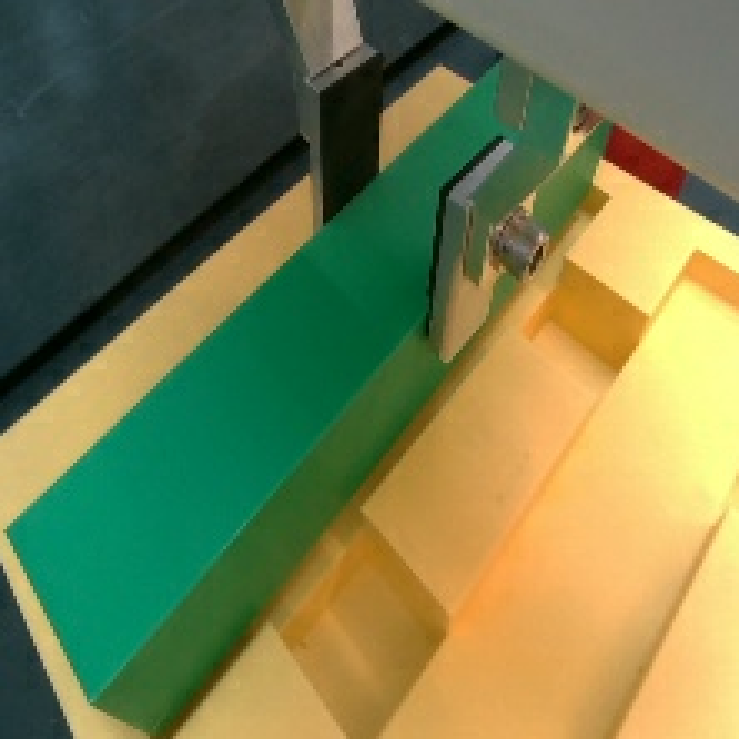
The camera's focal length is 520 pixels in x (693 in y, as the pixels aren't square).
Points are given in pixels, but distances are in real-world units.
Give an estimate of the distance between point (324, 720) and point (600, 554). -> 3 inches.
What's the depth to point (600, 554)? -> 6 inches.
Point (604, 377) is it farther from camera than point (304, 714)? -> Yes.
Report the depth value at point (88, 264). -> 10 inches.
